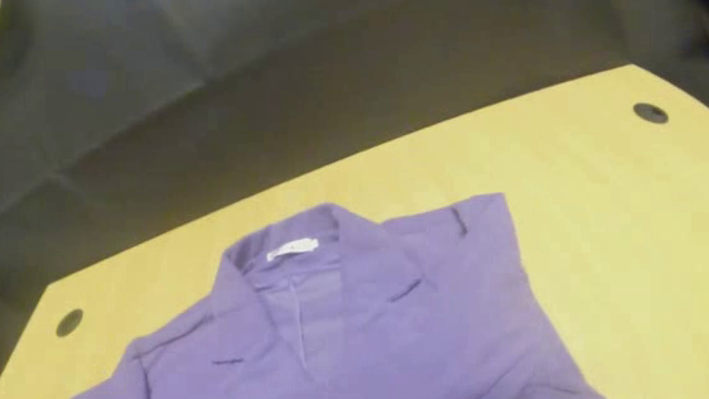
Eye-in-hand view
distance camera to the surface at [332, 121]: 52 cm
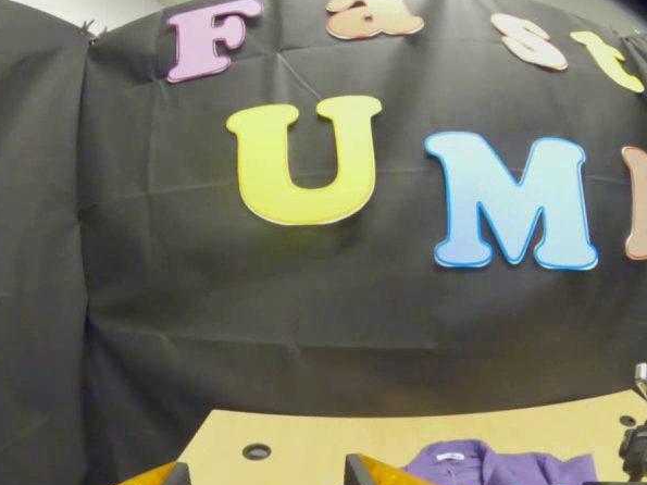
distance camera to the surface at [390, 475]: 11 cm
